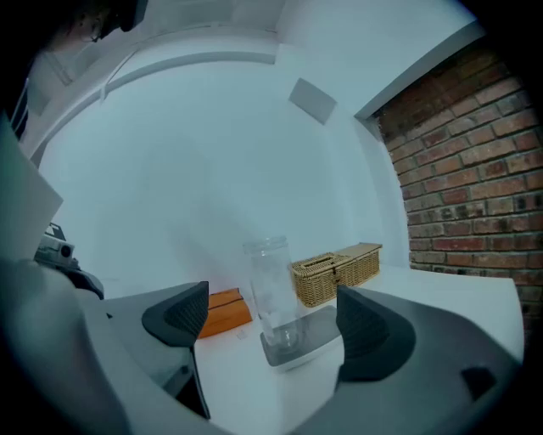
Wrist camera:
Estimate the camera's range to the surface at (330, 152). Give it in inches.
21.3 inches.
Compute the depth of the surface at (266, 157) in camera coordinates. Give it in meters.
0.455 meters.
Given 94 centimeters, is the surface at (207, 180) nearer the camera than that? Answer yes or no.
Yes.
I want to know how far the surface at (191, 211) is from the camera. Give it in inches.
14.6 inches.
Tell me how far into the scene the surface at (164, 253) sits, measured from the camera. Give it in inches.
13.1 inches.
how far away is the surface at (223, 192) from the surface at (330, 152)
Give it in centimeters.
51.1 centimeters.
